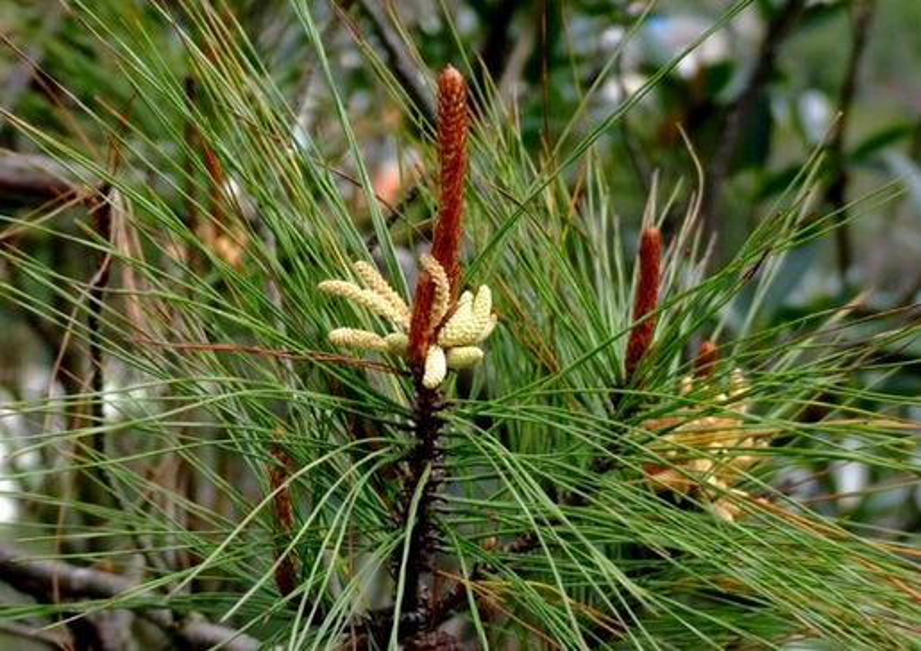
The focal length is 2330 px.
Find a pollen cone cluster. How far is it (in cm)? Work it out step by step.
Pixel: (397, 313)
Opposite edges: (321, 288), (487, 337)
Size in the image = √((487 - 321)² + (337 - 288)²) = 173 px
True size ≈ 6.5 cm
Distance = focal length × true size / size in the image = 2330 × 6.5 / 173 = 87.5 cm
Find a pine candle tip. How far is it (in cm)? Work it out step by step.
Pixel: (644, 299)
Opposite edges: (628, 380), (655, 228)
Size in the image = √((655 - 628)² + (380 - 228)²) = 154 px
True size ≈ 6.3 cm
Distance = focal length × true size / size in the image = 2330 × 6.3 / 154 = 95.3 cm
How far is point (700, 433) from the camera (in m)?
0.984
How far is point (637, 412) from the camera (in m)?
0.967
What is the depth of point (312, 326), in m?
0.964
